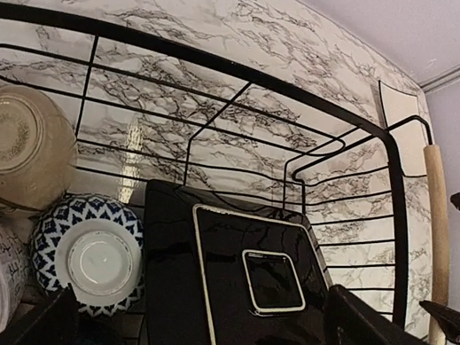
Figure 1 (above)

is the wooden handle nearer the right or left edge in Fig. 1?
right
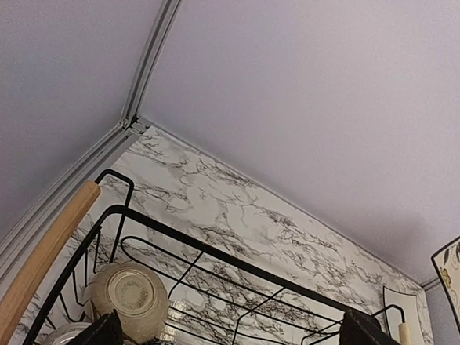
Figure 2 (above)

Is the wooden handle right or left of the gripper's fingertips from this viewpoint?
left
